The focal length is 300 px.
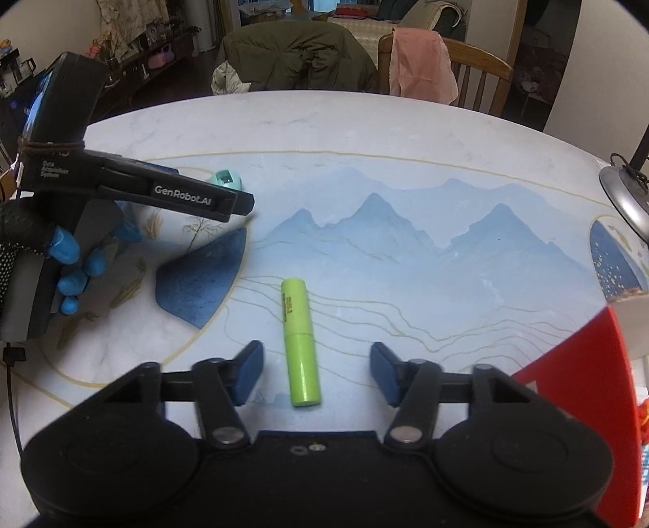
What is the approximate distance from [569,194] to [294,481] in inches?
16.93

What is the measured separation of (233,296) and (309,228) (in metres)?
0.08

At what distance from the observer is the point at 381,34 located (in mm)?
1709

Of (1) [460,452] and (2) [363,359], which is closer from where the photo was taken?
(1) [460,452]

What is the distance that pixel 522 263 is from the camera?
0.22 m

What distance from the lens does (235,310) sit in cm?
20.4

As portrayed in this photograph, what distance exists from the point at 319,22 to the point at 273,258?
1013 mm

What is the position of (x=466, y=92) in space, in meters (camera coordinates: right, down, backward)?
(0.502, -0.628, -0.802)

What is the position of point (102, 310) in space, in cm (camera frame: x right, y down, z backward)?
(-17.9, 2.7, -20.4)

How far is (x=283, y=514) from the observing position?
0.120 feet

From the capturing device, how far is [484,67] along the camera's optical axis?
683mm

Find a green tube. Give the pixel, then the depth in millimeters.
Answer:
[301, 345], 172 millimeters

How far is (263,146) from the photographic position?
0.32m

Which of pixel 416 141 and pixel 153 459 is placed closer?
pixel 153 459

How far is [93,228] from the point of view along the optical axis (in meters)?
0.16

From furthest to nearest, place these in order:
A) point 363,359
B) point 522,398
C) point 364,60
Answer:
1. point 364,60
2. point 363,359
3. point 522,398

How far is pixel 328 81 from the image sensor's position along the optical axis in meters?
0.90

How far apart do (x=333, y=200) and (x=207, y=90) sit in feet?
9.31
